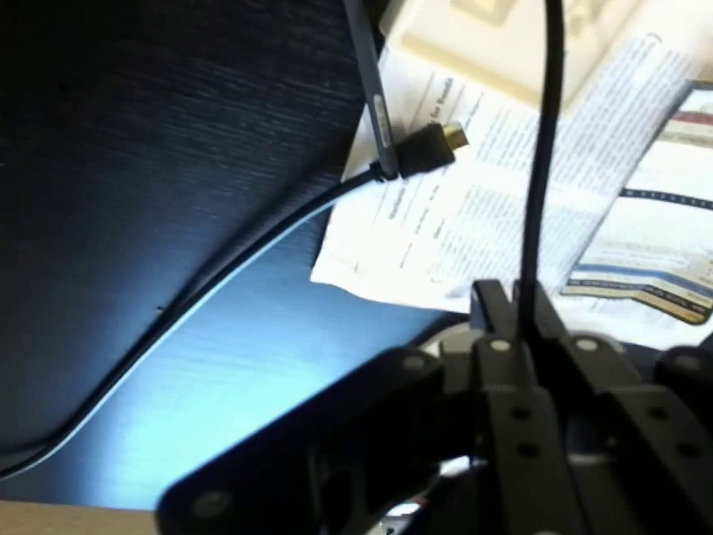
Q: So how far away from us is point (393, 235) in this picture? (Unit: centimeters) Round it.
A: 34 centimeters
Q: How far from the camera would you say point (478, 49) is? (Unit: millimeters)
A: 250 millimeters
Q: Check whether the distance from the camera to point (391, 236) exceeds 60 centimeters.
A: no
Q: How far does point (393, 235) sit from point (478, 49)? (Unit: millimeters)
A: 123 millimeters
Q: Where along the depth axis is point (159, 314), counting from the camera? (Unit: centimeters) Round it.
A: 39 centimeters
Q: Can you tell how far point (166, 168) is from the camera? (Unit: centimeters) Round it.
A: 31 centimeters
